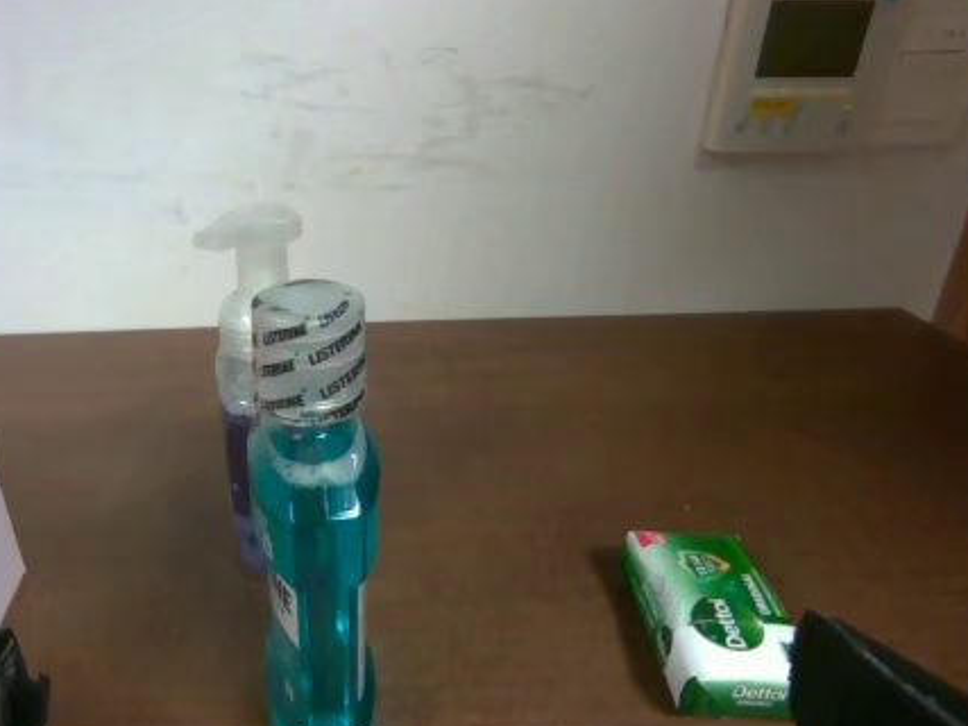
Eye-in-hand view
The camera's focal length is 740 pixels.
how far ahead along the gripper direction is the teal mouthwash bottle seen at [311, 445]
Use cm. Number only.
10.8
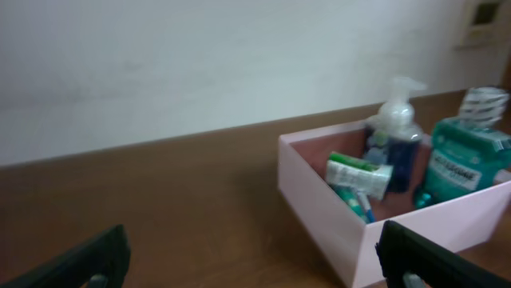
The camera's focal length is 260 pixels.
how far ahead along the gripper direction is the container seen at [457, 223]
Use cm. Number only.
13.2
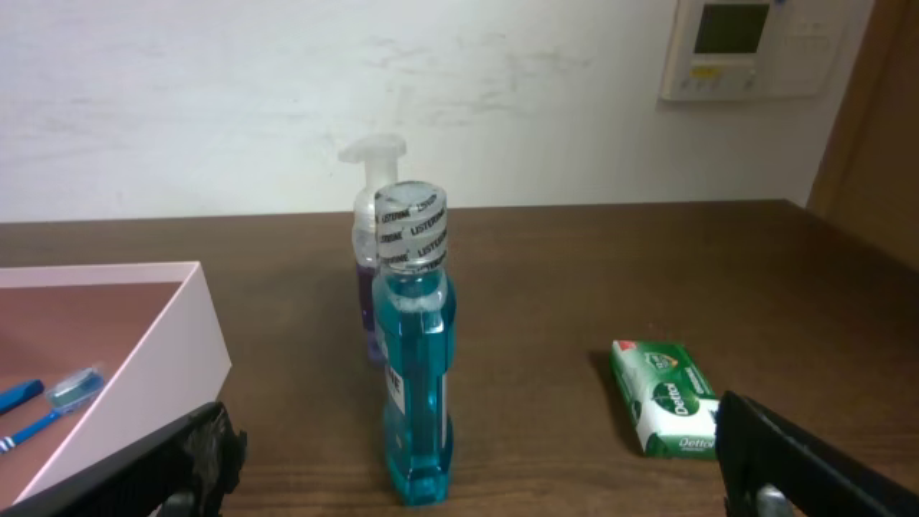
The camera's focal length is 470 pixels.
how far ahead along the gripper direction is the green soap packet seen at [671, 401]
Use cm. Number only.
15.4
